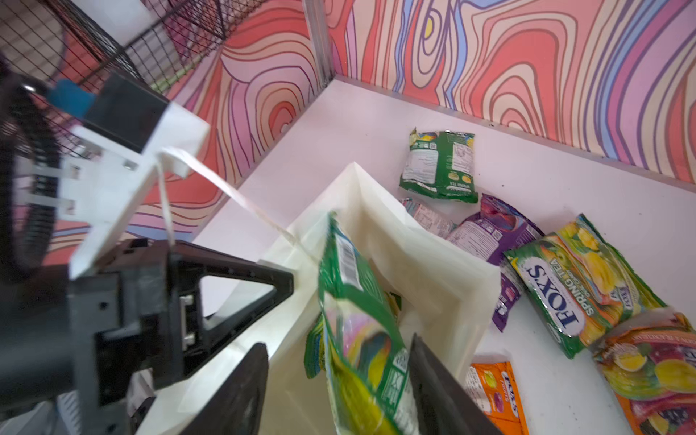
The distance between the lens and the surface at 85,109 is 0.112 m.
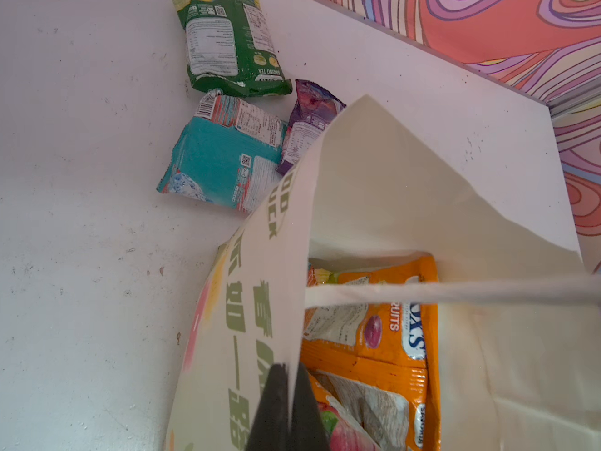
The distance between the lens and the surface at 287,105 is 0.410 m.
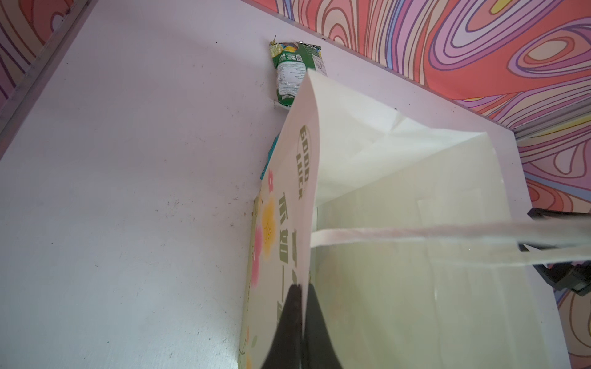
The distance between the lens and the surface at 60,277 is 0.234 m.
